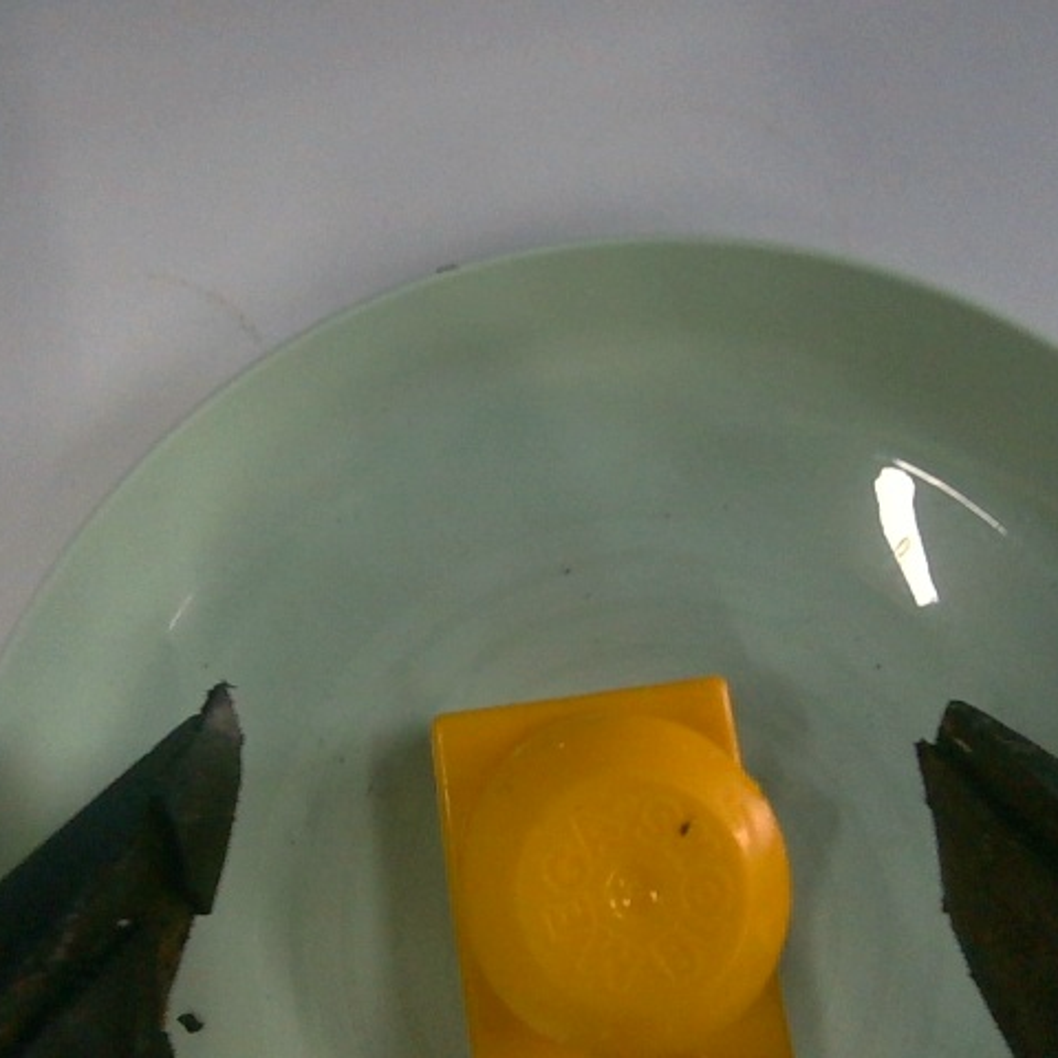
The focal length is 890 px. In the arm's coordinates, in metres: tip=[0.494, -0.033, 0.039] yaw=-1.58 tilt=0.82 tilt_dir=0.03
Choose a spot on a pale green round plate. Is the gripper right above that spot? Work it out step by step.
Pale green round plate: pixel (655, 488)
Spot straight below the gripper: (576, 747)
Error right in the picture ~ 0.014 m
Error up in the picture ~ 0.038 m
Picture right, in the arm's axes = (cos(yaw), sin(yaw)) = (cos(-1.58), sin(-1.58)) = (-0.009, -1.000)
Picture up, in the arm's axes = (-sin(yaw), cos(yaw)) = (1.000, -0.009)
Move = error right * picture right + error up * picture up = 0.014 * (-0.009, -1.000) + 0.038 * (1.000, -0.009) = (0.038, -0.014) m
New position = tip + move = (0.494, -0.033) + (0.038, -0.014) = (0.532, -0.047) m
Length of the move = sqrt(0.038**2 + (-0.014)**2) = 0.040 m
Lined up (within 0.02 m)? 0.040 >= 0.02, so no
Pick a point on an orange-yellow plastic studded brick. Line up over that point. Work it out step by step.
Orange-yellow plastic studded brick: pixel (616, 880)
Spot straight below the gripper: (576, 747)
Error right in the picture ~ 0.003 m
Error up in the picture ~ -0.013 m
Picture right, in the arm's axes = (cos(yaw), sin(yaw)) = (cos(-1.58), sin(-1.58)) = (-0.009, -1.000)
Picture up, in the arm's axes = (-sin(yaw), cos(yaw)) = (1.000, -0.009)
Move = error right * picture right + error up * picture up = 0.003 * (-0.009, -1.000) + (-0.013) * (1.000, -0.009) = (-0.013, -0.003) m
New position = tip + move = (0.494, -0.033) + (-0.013, -0.003) = (0.481, -0.036) m
Length of the move = sqrt((-0.013)**2 + (-0.003)**2) = 0.013 m
Lined up before the move (within 0.02 m)? 0.013 < 0.02, so yes
